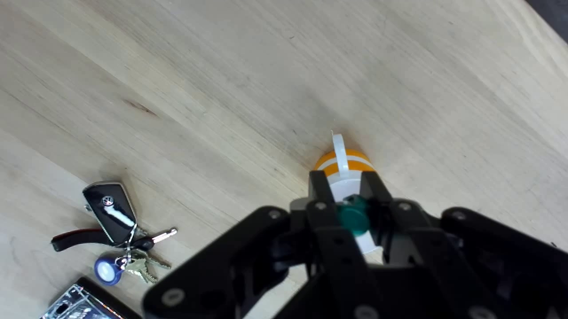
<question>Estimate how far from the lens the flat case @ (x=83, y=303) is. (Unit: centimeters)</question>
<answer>41</answer>
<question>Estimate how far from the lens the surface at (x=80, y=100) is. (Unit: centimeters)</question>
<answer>34</answer>
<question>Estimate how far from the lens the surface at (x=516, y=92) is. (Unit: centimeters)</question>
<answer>30</answer>
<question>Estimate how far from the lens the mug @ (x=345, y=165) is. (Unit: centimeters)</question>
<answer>26</answer>
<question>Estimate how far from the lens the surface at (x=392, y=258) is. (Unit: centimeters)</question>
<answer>13</answer>
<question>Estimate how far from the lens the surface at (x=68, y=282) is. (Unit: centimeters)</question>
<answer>43</answer>
